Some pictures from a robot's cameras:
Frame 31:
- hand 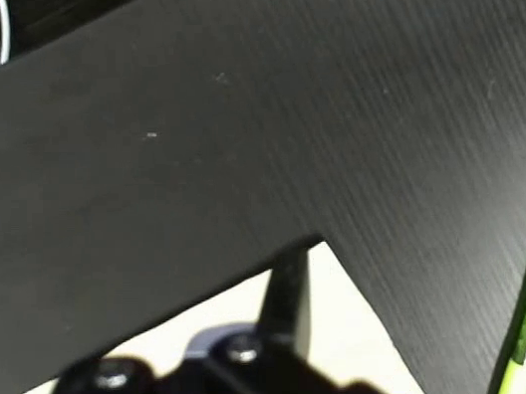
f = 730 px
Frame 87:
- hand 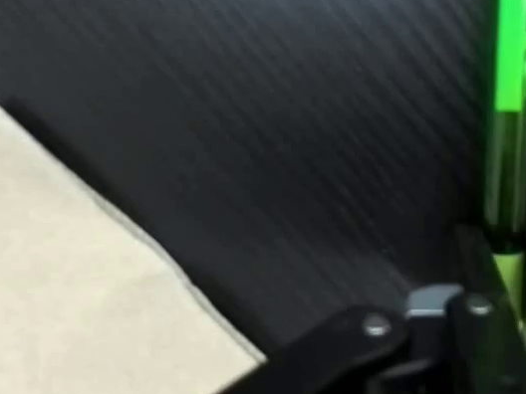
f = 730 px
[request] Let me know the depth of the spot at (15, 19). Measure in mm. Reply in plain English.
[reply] Roughly 165 millimeters.
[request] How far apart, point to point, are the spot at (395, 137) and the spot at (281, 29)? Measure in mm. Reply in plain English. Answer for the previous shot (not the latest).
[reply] roughly 62 millimeters
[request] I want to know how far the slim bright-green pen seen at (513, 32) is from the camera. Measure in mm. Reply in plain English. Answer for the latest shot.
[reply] Depth: 142 millimeters.
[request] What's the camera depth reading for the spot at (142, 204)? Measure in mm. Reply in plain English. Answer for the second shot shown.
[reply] 172 millimeters or so.
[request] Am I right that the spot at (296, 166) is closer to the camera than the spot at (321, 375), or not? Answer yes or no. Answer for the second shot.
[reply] no
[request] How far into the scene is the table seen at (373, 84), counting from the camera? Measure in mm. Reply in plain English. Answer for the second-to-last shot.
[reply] Estimated at 287 millimeters.
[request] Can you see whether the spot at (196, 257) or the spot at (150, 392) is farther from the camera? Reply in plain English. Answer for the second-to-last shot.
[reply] the spot at (196, 257)
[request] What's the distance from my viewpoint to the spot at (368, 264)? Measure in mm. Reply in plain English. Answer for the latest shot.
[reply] The spot at (368, 264) sits about 167 millimeters away.
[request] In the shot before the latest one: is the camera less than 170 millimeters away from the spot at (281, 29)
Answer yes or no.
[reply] no
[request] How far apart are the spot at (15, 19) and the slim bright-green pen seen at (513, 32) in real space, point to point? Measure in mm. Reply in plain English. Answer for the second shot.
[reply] Looks like 105 millimeters.
